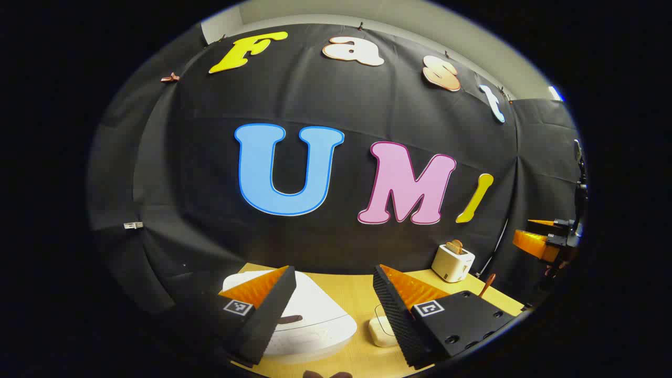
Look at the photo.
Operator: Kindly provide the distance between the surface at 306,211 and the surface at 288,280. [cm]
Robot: approx. 41.5 cm
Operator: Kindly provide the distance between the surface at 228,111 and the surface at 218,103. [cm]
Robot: approx. 7.0 cm
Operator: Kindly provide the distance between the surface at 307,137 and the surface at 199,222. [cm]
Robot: approx. 57.0 cm
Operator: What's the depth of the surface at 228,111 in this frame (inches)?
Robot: approx. 16.6 in
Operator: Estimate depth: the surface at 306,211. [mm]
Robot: approx. 523 mm
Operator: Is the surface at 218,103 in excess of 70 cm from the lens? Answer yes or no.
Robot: no
